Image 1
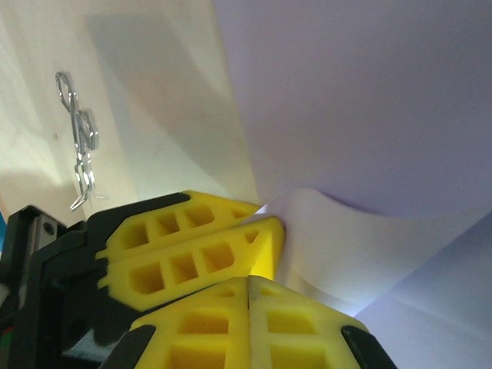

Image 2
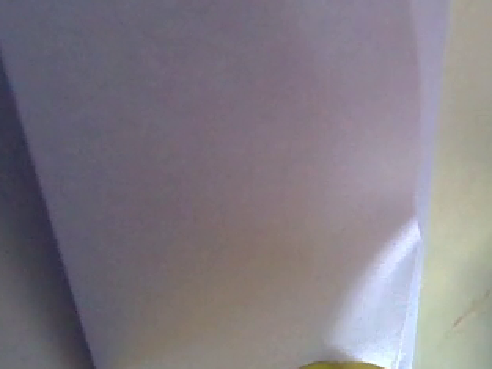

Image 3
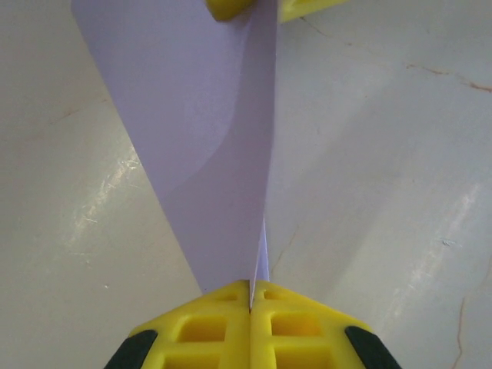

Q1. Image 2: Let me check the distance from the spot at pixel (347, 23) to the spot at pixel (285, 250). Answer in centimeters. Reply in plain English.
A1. The 3D distance between the spot at pixel (347, 23) and the spot at pixel (285, 250) comes to 3.1 cm.

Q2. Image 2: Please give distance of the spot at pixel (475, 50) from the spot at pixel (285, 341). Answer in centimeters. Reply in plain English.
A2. The vector from the spot at pixel (475, 50) to the spot at pixel (285, 341) has a length of 5.7 cm.

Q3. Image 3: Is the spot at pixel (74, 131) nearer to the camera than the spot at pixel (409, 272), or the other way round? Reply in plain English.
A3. Of the two, the spot at pixel (409, 272) and the spot at pixel (74, 131), the one nearest the camera is the spot at pixel (409, 272).

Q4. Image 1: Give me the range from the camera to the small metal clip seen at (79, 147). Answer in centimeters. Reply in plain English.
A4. Along the camera's viewing axis, the small metal clip seen at (79, 147) is 38.9 cm out.

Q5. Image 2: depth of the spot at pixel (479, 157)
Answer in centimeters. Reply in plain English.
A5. The spot at pixel (479, 157) appears at a camera distance of 11.0 cm.

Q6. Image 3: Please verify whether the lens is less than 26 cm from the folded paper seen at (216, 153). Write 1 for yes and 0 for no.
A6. 1

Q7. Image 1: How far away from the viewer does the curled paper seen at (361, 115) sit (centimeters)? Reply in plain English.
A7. The curled paper seen at (361, 115) has a depth from the camera of 8.1 cm.

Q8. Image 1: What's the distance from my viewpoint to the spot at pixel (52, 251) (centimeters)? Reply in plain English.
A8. Measured from the camera, the spot at pixel (52, 251) is 10.9 cm away.

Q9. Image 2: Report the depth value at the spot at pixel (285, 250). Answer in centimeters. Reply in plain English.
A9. The spot at pixel (285, 250) appears at a camera distance of 8.1 cm.

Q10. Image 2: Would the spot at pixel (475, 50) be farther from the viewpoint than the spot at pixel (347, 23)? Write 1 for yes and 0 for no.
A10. 1

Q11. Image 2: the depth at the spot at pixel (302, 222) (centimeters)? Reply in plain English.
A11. From where the picture was taken, the spot at pixel (302, 222) is about 8.2 cm away.

